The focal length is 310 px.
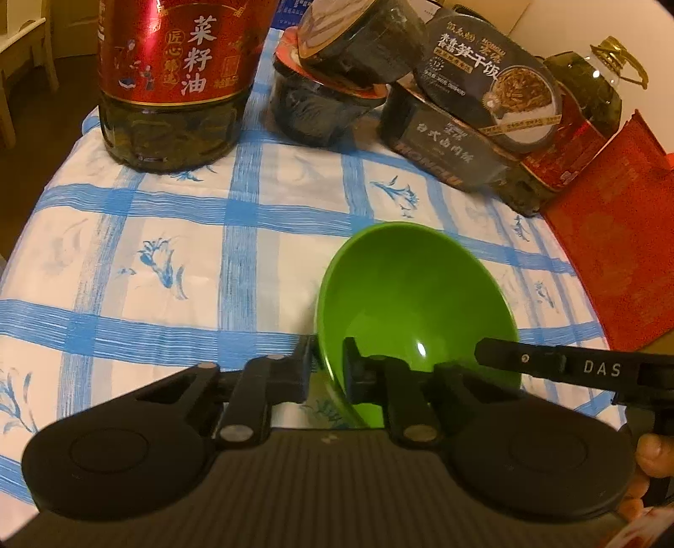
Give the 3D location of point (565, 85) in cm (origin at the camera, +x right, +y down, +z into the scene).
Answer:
(32.7, -25.0, 28.3)

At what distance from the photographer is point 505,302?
19.4cm

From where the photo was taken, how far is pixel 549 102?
28.3 centimetres

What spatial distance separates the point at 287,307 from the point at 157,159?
0.570ft

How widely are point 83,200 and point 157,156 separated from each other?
79 mm

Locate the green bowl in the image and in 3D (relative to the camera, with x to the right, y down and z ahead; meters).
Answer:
[417, 295], at (0.065, 0.021, 0.223)

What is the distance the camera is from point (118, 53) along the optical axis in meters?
0.154

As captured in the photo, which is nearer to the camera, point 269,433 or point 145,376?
point 269,433

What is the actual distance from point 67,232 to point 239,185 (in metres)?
0.161

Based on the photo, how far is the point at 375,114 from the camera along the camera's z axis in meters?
0.418

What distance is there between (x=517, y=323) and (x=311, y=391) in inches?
9.86

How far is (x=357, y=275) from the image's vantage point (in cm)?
19.9

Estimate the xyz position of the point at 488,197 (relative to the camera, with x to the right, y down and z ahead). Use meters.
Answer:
(0.241, -0.105, 0.421)

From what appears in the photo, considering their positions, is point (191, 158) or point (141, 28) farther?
point (191, 158)

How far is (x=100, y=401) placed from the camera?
0.476 ft

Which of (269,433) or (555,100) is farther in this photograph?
(555,100)

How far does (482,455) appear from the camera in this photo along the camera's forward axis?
4.8 cm

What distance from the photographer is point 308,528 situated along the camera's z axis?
3.6cm
